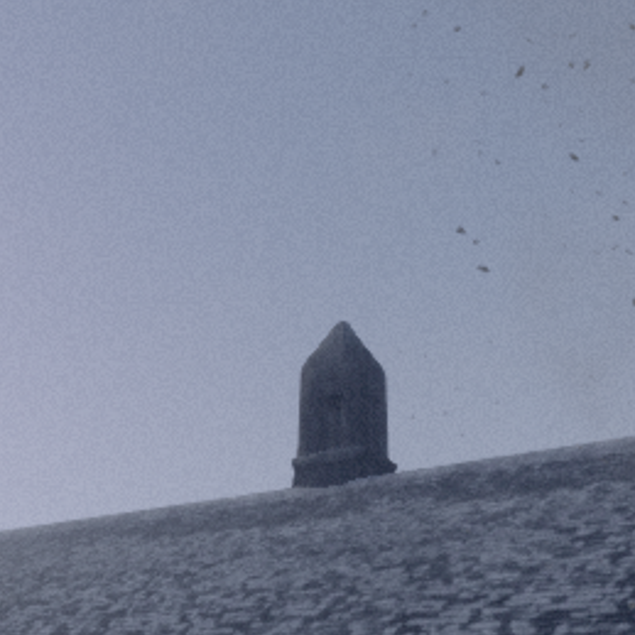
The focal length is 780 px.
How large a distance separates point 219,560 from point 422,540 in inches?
168

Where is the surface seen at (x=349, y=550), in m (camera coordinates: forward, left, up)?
(13.59, -0.54, -4.27)

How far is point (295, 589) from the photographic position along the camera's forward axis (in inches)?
499

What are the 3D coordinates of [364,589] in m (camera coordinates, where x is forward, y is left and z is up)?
(11.96, -0.71, -4.40)

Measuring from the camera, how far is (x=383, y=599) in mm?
11452

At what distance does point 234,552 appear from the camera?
1502 cm

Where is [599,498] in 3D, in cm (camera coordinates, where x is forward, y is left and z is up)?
(1247, -447, -303)

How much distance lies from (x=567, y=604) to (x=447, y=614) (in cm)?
161

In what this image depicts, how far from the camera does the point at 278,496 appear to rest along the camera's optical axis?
55.3ft

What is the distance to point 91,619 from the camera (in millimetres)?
13877

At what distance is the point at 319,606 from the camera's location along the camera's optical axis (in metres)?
11.9

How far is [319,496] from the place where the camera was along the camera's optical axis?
1622cm

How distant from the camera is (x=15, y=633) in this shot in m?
14.2

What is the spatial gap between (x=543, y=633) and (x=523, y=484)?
4804 mm

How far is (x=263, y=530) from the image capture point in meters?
15.7
